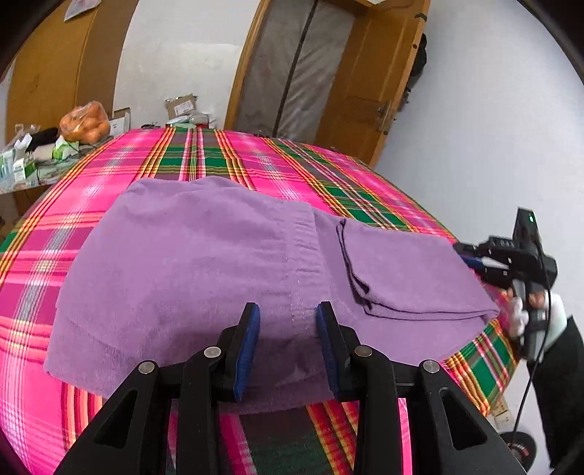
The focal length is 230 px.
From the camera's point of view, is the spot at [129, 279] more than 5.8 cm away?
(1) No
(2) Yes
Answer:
2
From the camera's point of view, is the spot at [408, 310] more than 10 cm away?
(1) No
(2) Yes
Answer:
2
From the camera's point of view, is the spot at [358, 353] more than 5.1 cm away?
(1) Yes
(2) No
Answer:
1
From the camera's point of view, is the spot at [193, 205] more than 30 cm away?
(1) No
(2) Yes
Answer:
1
